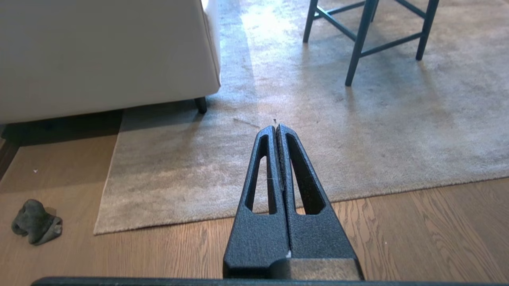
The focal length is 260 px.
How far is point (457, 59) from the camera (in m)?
1.124
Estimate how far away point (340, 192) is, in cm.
79.6
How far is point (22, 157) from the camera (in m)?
0.977
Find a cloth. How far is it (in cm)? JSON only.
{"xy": [36, 221], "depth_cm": 76.0}
